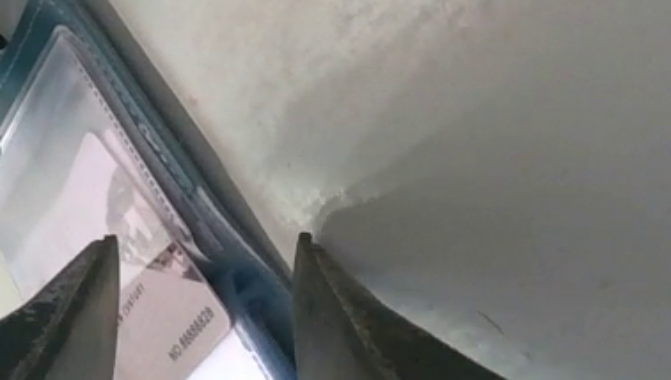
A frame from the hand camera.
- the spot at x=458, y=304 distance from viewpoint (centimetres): 14
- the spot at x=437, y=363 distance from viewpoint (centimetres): 9
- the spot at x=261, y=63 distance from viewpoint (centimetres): 14
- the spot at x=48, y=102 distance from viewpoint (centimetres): 17
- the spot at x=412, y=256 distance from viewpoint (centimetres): 14
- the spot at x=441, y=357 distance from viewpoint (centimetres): 9
